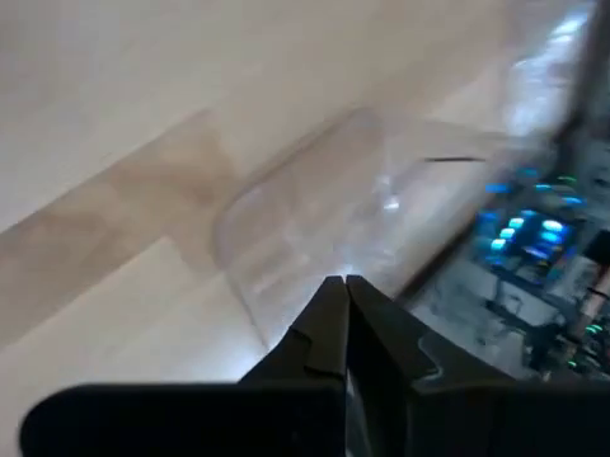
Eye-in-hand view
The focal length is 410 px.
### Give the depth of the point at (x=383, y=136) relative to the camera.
29.3 cm

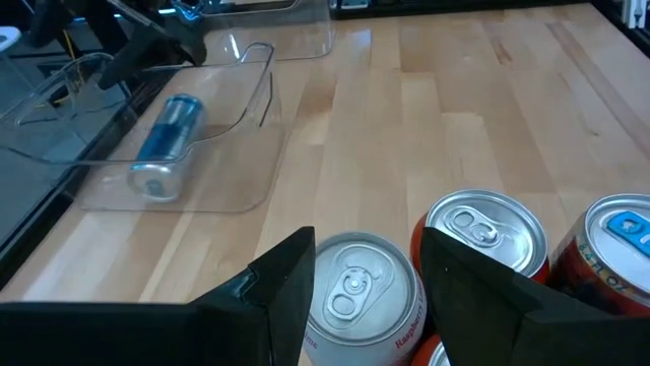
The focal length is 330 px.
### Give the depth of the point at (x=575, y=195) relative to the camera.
31.1 cm

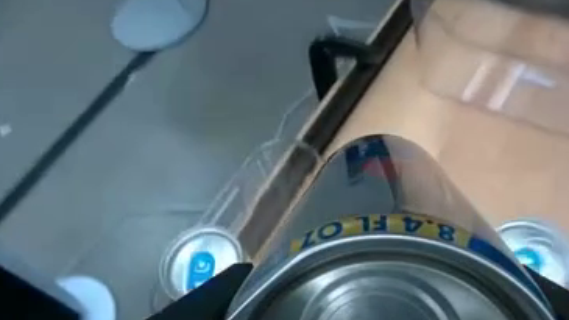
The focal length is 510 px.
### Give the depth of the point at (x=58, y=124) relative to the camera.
188.0 cm

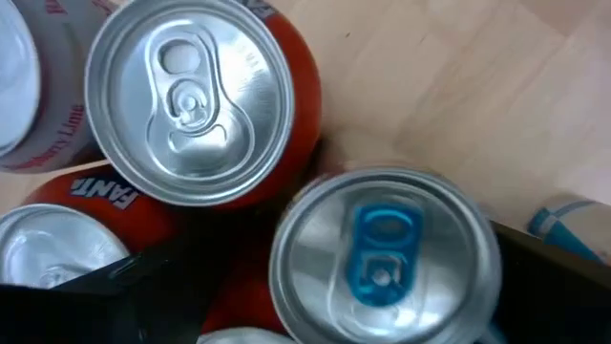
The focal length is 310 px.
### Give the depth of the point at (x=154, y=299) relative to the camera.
6.6 cm

